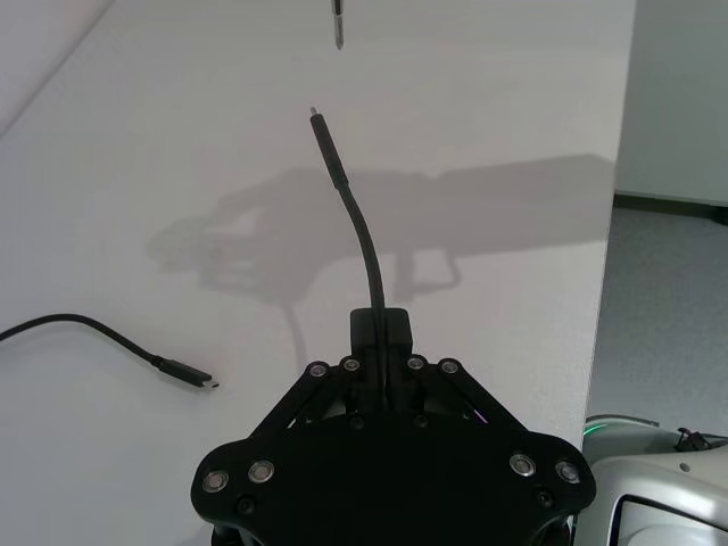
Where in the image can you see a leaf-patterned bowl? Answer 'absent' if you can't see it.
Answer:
absent
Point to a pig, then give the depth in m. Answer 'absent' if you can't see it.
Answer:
absent
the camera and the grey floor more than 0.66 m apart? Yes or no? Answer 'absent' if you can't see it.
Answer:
Yes.
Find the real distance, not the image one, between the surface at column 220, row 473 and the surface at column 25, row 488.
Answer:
0.236 m.
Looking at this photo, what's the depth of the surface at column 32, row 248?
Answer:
0.325 m.
